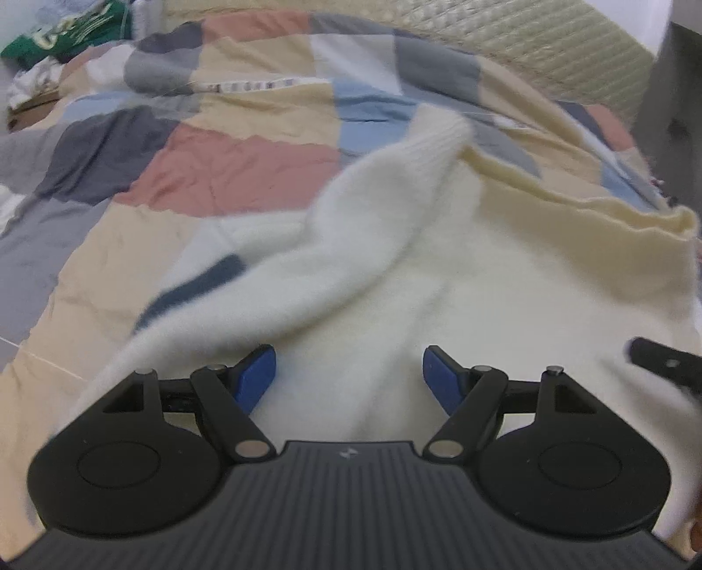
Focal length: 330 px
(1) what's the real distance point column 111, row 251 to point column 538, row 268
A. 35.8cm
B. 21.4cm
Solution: A.
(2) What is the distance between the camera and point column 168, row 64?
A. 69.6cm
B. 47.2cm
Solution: B.
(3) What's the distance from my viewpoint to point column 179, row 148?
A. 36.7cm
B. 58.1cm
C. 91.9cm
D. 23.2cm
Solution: A.
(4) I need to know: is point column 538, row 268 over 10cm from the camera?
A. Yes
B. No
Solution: A.
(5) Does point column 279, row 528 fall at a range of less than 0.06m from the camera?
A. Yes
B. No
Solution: A.
